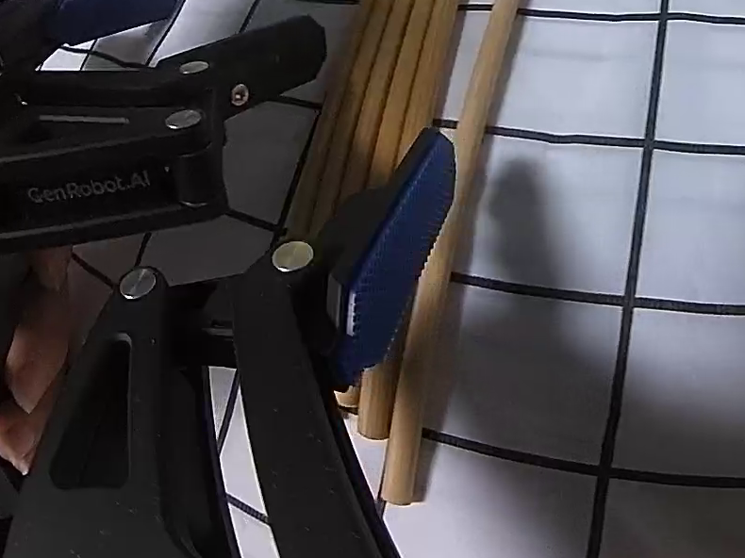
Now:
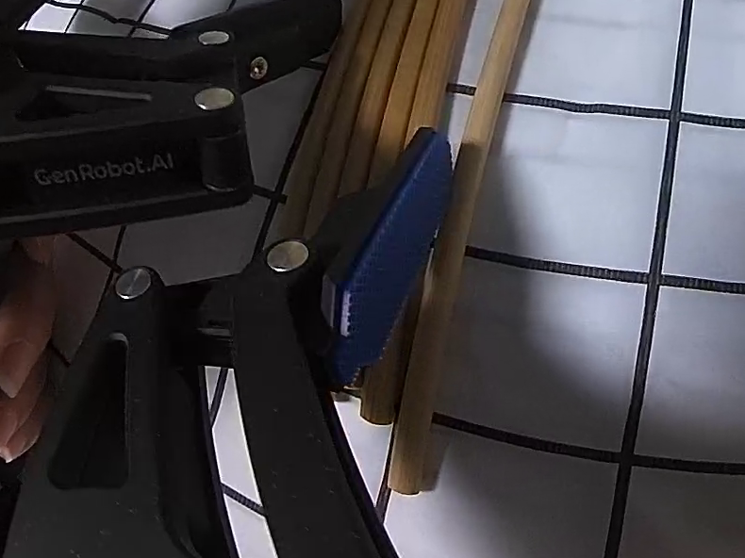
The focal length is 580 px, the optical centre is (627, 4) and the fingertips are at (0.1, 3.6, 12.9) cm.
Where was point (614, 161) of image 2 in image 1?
[592, 189]
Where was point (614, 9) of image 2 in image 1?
[591, 42]
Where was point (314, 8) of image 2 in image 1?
[295, 38]
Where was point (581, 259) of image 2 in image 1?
[562, 283]
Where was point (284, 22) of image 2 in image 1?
[264, 51]
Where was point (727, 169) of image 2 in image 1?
[703, 193]
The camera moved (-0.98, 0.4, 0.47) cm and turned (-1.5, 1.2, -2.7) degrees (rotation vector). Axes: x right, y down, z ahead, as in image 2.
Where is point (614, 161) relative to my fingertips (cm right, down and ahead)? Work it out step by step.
Same point in image 1: (592, 189)
Lens distortion: small
With the camera's turn undone = (592, 189) rotated by (1.5, -1.2, 2.7) degrees = (572, 171)
Disparity in x = 572 - 614 = -42 px
Pixels from centre = 572 - 627 = -55 px
Depth = (focal length · move right - pixels from centre · move ahead) / disparity = (580 · (-0.98) - (-55) · 0.47) / (-42) = (-568.4 - (-25.85)) / (-42) = -542.55 / (-42) = 12.9 cm
Right of the camera = (x - centre x) · depth / focal length = (614 - 627) · 12.9 / 580 = -0.3 cm
Down from the camera = (y - centre y) · depth / focal length = (161 - 4) · 12.9 / 580 = 3.5 cm
Offset = (right, down, depth) - fingertips = (-0.3, 3.5, 12.9) - (0.1, 3.6, 12.9) = (-0.4, -0.1, 0.0) cm
Between the fingers? yes
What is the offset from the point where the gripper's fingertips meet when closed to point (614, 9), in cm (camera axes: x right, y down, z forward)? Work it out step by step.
Same point in image 1: (591, 42)
Lens distortion: small
With the camera's turn undone = (591, 42) rotated by (1.5, -1.2, 2.7) degrees = (577, 25)
Disparity in x = 577 - 614 = -37 px
Pixels from centre = 577 - 627 = -50 px
Depth = (focal length · move right - pixels from centre · move ahead) / disparity = (580 · (-0.98) - (-50) · 0.47) / (-37) = (-568.4 - (-23.5)) / (-37) = -544.9 / (-37) = 14.7 cm
Right of the camera = (x - centre x) · depth / focal length = (614 - 627) · 14.7 / 580 = -0.3 cm
Down from the camera = (y - centre y) · depth / focal length = (9 - 4) · 14.7 / 580 = 0.1 cm
Offset = (right, down, depth) - fingertips = (-0.3, 0.1, 14.7) - (0.1, 3.6, 12.9) = (-0.4, -3.5, 1.8) cm
Between the fingers? no
